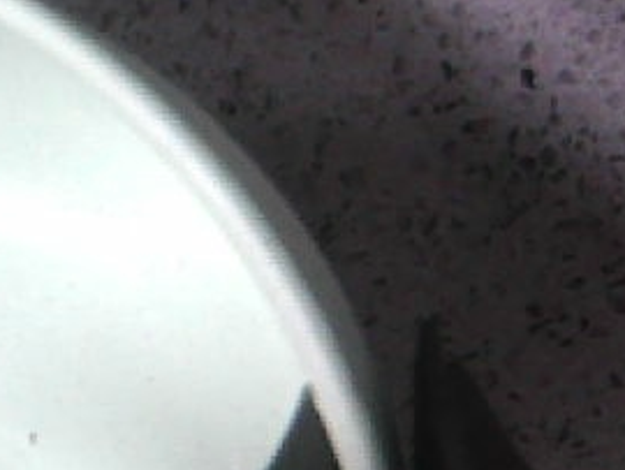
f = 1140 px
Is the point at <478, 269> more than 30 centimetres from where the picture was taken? no
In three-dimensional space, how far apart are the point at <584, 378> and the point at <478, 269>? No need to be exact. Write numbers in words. two centimetres
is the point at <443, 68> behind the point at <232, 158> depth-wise yes
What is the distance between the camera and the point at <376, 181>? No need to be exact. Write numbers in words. sixteen centimetres
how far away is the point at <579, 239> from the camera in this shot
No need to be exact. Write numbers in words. sixteen centimetres
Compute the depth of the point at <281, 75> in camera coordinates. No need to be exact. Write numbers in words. sixteen centimetres
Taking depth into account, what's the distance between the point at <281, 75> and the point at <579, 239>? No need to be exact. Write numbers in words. five centimetres
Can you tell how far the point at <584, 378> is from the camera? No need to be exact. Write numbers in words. sixteen centimetres
